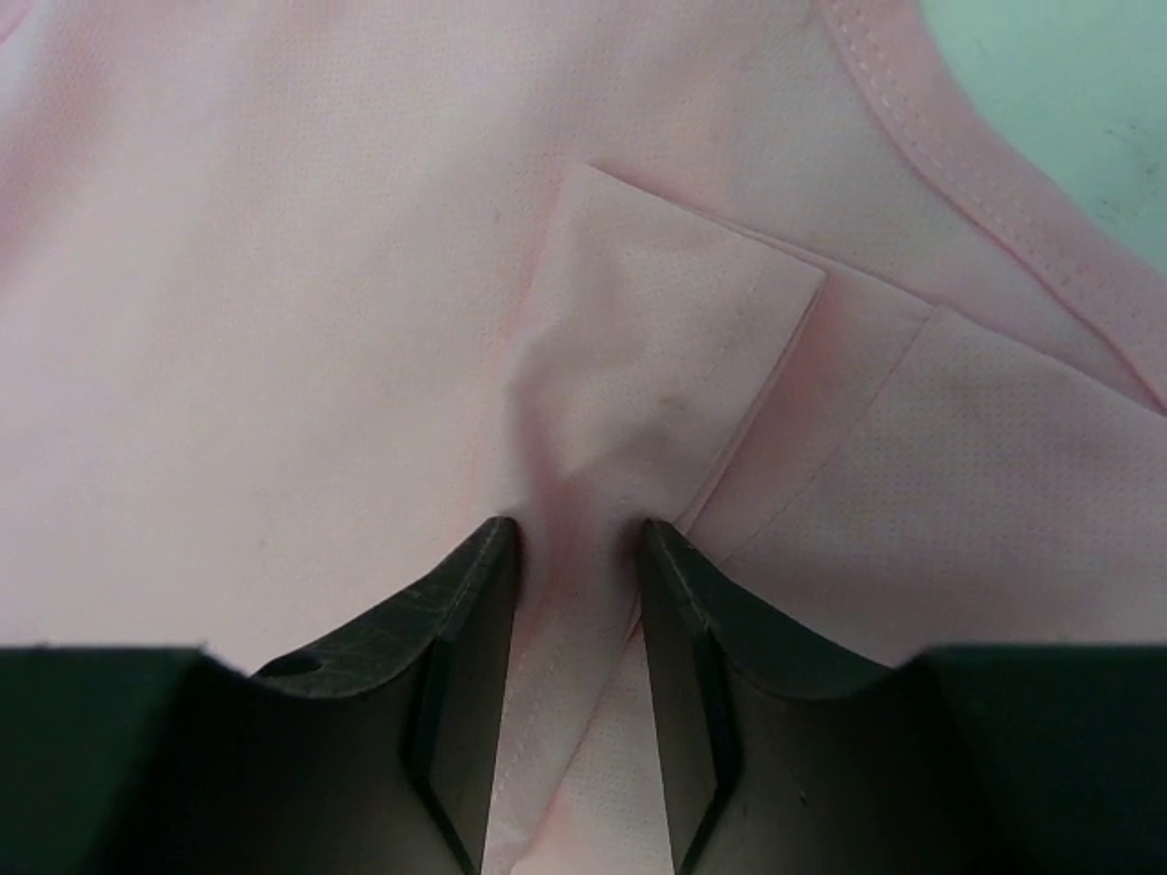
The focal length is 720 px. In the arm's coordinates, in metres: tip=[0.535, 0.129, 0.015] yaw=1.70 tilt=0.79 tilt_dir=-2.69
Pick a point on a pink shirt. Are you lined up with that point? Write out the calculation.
Pink shirt: at (604, 365)
Spot straight below the gripper: (574, 518)
Gap right in the image: about 0.005 m
Gap up in the image: about 0.034 m
Image right, in the arm's axes = (cos(yaw), sin(yaw)) = (cos(1.70), sin(1.70)) = (-0.129, 0.992)
Image up, in the arm's axes = (-sin(yaw), cos(yaw)) = (-0.992, -0.129)
Move = gap right * image right + gap up * image up = 0.005 * (-0.129, 0.992) + 0.034 * (-0.992, -0.129) = (-0.034, 0.001) m
Target = tip + move = (0.535, 0.129) + (-0.034, 0.001) = (0.501, 0.130) m
Length of the move = sqrt((-0.034)^2 + 0.001^2) = 0.034 m
Lined up (within 0.02 m)? 0.034 >= 0.02, so no
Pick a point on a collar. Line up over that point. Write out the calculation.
Collar: at (985, 166)
Spot straight below the gripper: (574, 518)
Gap right in the image: about 0.076 m
Gap up in the image: about 0.070 m
Image right, in the arm's axes = (cos(yaw), sin(yaw)) = (cos(1.70), sin(1.70)) = (-0.129, 0.992)
Image up, in the arm's axes = (-sin(yaw), cos(yaw)) = (-0.992, -0.129)
Move = gap right * image right + gap up * image up = 0.076 * (-0.129, 0.992) + 0.070 * (-0.992, -0.129) = (-0.079, 0.066) m
Target = tip + move = (0.535, 0.129) + (-0.079, 0.066) = (0.456, 0.195) m
Length of the move = sqrt((-0.079)^2 + 0.066^2) = 0.103 m
Lined up before moving (within 0.02 m)? 0.103 >= 0.02, so no
